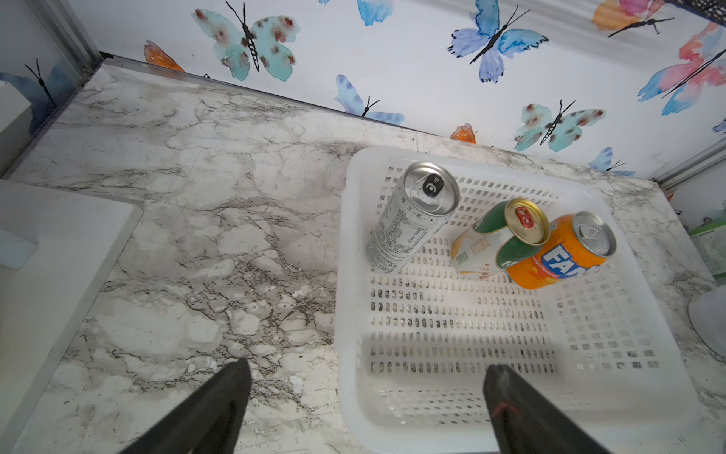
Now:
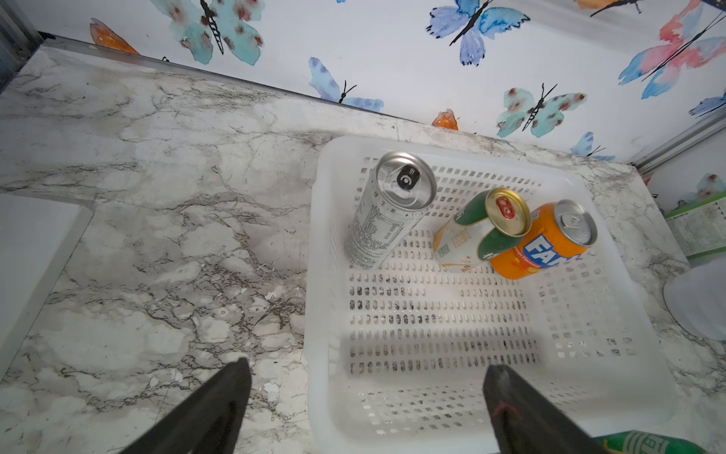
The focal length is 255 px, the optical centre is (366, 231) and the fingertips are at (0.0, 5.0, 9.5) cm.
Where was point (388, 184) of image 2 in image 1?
[414, 191]
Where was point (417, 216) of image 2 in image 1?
[440, 222]
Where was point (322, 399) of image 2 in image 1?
[351, 390]
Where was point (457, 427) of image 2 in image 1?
[477, 424]
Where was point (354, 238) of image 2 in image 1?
[378, 242]
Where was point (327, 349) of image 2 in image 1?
[355, 344]
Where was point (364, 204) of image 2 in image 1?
[390, 209]
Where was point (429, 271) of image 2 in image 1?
[447, 278]
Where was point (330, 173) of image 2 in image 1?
[358, 180]
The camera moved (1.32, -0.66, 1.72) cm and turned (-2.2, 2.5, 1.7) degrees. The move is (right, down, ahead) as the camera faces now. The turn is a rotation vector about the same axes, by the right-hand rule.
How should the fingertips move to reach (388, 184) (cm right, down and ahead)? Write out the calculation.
In image 1: (414, 191)
Lens distortion: small
Without the rotation = (414, 191) rotated by (2.2, -2.5, -1.7) degrees = (402, 180)
Parallax in x = 402 - 388 = 14 px
Pixels from centre = 402 - 366 = 36 px
Depth = (focal length · move right - pixels from centre · move ahead) / parallax = (255 · 1.32 - 36 · 1.72) / 14 = (336.6 - 61.92) / 14 = 274.68 / 14 = 19.6 cm
Right of the camera ≈ 1.7 cm
Down from the camera ≈ -3.4 cm
Offset = (right, down, depth) - fingertips = (1.7, -3.4, 19.6) - (0.0, 5.0, 9.5) = (1.7, -8.4, 10.1) cm
If I closed now, would that point be between the fingertips? no
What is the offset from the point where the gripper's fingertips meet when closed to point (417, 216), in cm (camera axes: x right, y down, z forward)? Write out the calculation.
In image 1: (440, 222)
Lens distortion: small
Without the rotation = (440, 222) rotated by (2.2, -2.5, -1.7) degrees = (428, 210)
Parallax in x = 428 - 417 = 11 px
Pixels from centre = 428 - 366 = 62 px
Depth = (focal length · move right - pixels from centre · move ahead) / parallax = (255 · 1.32 - 62 · 1.72) / 11 = (336.6 - 106.64) / 11 = 229.96 / 11 = 20.9 cm
Right of the camera = (x - centre x) · depth / focal length = (417 - 366) · 20.9 / 255 = 4.2 cm
Down from the camera = (y - centre y) · depth / focal length = (216 - 231) · 20.9 / 255 = -1.2 cm
Offset = (right, down, depth) - fingertips = (4.2, -1.2, 20.9) - (0.0, 5.0, 9.5) = (4.2, -6.2, 11.4) cm
If I closed now, would that point be between the fingertips? no
